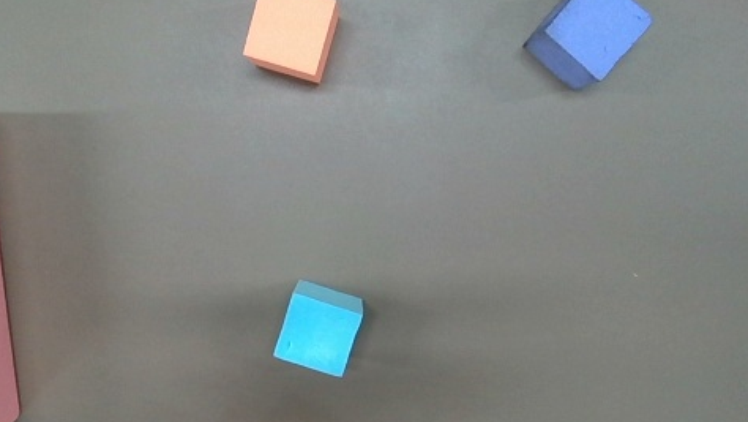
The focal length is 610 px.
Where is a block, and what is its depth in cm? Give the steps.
Location: (598, 22)
Opposite edges: (557, 4), (618, 59)
Apparent size = √((618 - 557)² + (59 - 4)²) = 82 px
Actual size ≈ 6.3 cm
Distance from the camera = focal length · actual size / apparent size = 610 · 6.3 / 82 = 46.9 cm
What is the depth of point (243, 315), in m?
0.577
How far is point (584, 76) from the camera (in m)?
0.482
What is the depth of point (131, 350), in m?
0.588
